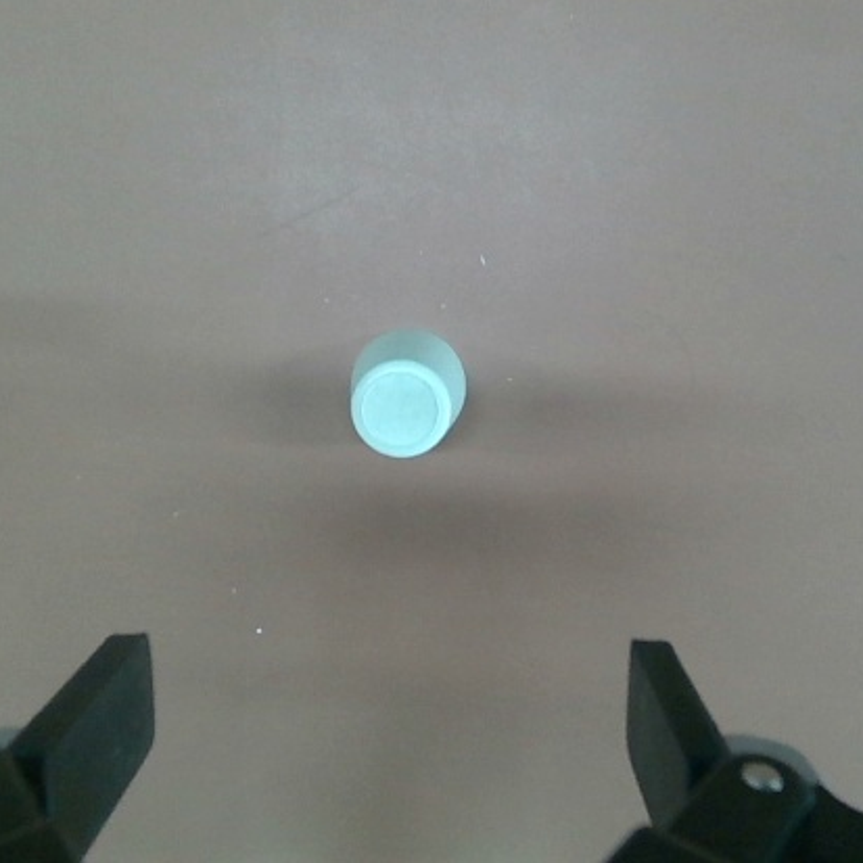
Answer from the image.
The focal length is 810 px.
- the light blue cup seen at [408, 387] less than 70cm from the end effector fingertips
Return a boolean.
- true
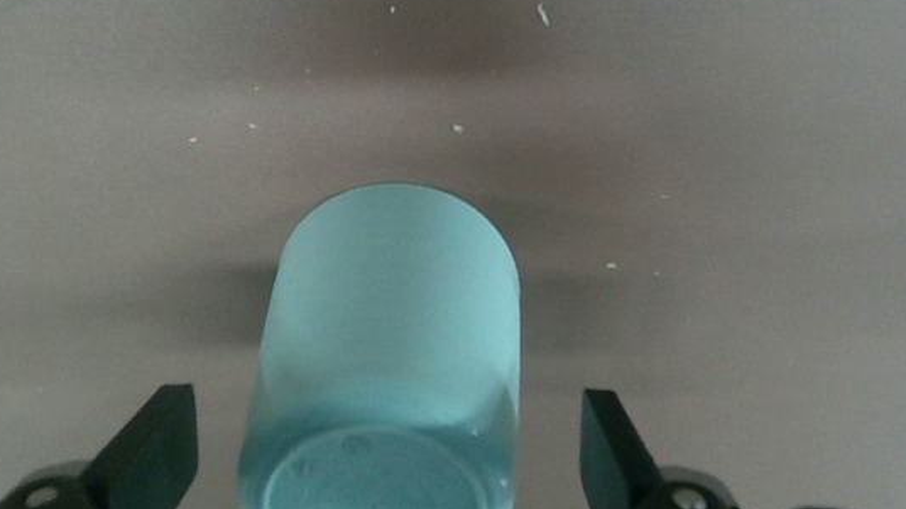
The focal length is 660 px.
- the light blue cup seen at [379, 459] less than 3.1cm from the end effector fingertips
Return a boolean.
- false
